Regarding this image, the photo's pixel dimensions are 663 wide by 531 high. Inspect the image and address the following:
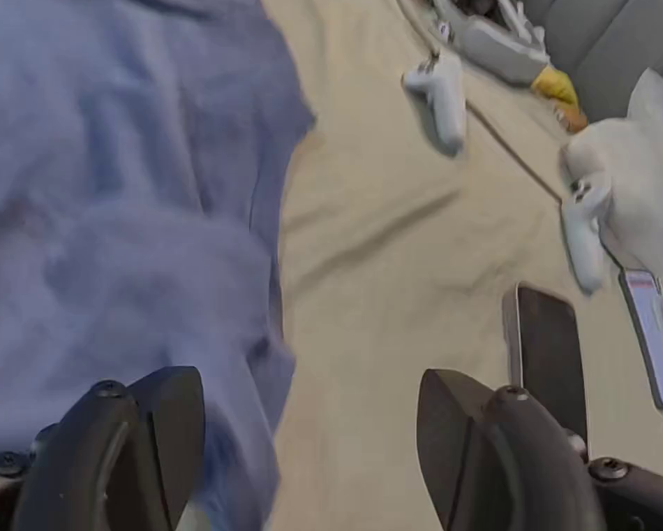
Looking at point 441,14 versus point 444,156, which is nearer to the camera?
point 444,156

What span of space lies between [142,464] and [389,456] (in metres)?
0.169

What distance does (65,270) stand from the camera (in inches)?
7.26

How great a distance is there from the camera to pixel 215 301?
0.652ft

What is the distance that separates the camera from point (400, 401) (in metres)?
0.231

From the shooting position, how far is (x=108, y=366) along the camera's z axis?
175 millimetres

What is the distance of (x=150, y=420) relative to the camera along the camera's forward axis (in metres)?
0.082

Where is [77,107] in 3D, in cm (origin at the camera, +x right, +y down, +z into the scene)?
(-18.5, -10.8, 23.2)

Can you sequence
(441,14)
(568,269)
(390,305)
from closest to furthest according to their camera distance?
(390,305) < (568,269) < (441,14)

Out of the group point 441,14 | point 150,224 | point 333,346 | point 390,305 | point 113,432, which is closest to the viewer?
point 113,432

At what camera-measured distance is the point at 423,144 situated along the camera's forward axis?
0.360m

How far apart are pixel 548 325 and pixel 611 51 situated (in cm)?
55.5

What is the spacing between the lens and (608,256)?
1.318 feet

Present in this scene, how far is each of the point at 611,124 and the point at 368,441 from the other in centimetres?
53.8

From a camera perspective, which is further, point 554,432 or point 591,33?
point 591,33

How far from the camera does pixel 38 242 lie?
0.185 m

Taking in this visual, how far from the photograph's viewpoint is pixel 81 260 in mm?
189

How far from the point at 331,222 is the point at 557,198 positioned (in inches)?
12.01

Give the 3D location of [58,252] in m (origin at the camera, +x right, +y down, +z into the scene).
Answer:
(-0.153, -0.002, 0.188)

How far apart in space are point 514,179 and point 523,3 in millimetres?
610

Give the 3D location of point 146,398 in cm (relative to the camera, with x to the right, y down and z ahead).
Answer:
(-4.5, 3.4, 8.8)

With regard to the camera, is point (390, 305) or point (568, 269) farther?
point (568, 269)

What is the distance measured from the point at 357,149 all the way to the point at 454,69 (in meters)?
0.168
